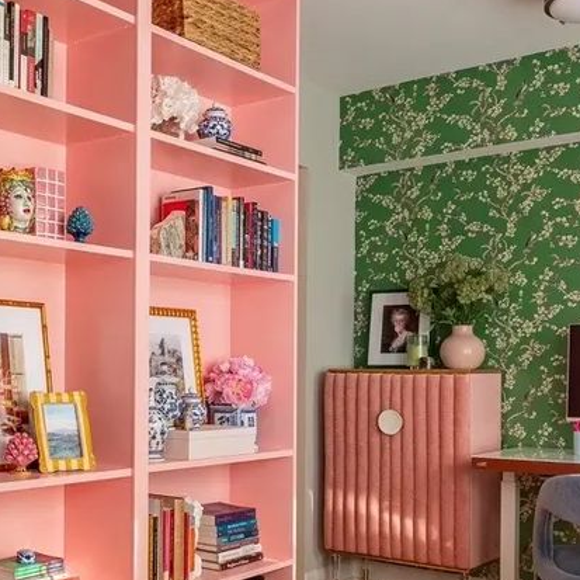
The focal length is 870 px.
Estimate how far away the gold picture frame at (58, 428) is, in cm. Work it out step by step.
Edges: (62, 392), (62, 472)
Real span ≈ 22.4 cm
Span in the image = 472 - 392 = 80 px
Distance from the camera = focal length * real span / span in the image = 870 * 22.4 / 80 = 243.6 cm
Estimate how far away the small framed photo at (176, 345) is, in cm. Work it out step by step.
Edges: (183, 308), (186, 394)
Real span ≈ 29.6 cm
Span in the image = sqrt((186 - 183)^2 + (394 - 308)^2) = 86 px
Distance from the camera = focal length * real span / span in the image = 870 * 29.6 / 86 = 299.4 cm
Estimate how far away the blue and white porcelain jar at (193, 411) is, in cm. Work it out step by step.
Edges: (191, 391), (191, 430)
Real span ≈ 13.1 cm
Span in the image = 430 - 391 = 39 px
Distance from the camera = focal length * real span / span in the image = 870 * 13.1 / 39 = 292.2 cm
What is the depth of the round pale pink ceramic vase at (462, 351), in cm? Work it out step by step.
Edges: (462, 324), (462, 372)
Real span ≈ 23.1 cm
Span in the image = 372 - 324 = 48 px
Distance from the camera = focal length * real span / span in the image = 870 * 23.1 / 48 = 418.7 cm
